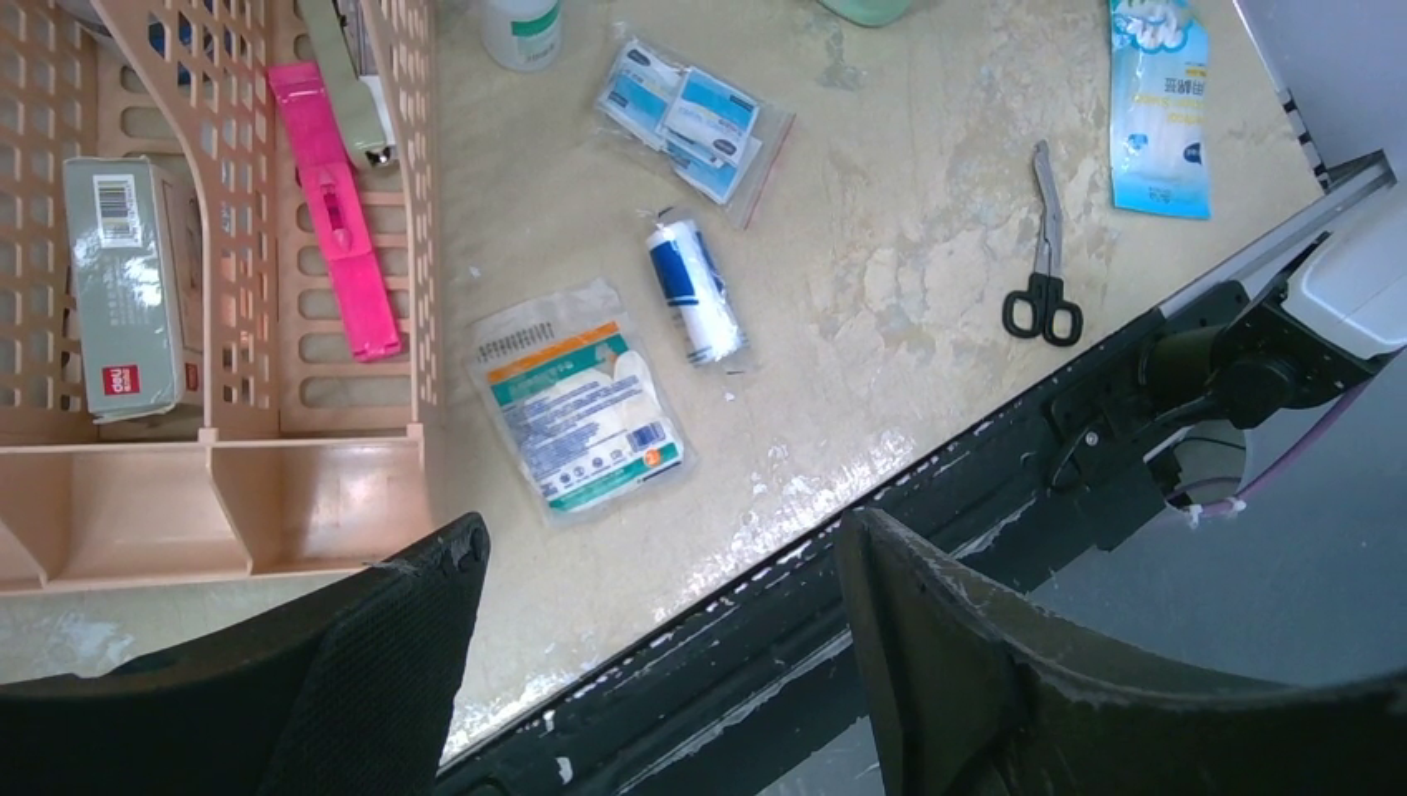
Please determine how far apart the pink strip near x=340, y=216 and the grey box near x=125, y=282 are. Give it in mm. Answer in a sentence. The vector from the pink strip near x=340, y=216 to the grey box near x=125, y=282 has a length of 99 mm.
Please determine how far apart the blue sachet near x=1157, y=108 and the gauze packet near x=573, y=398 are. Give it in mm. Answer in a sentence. The vector from the blue sachet near x=1157, y=108 to the gauze packet near x=573, y=398 has a length of 477 mm.
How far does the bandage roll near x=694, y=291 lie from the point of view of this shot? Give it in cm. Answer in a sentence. The bandage roll near x=694, y=291 has a depth from the camera of 40.6 cm.
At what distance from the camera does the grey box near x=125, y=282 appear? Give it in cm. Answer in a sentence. Looking through the camera, the grey box near x=125, y=282 is about 30.8 cm away.
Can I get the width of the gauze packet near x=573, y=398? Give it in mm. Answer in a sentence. The gauze packet near x=573, y=398 has a width of 91 mm.
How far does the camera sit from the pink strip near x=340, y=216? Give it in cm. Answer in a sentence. The pink strip near x=340, y=216 sits 37.0 cm from the camera.
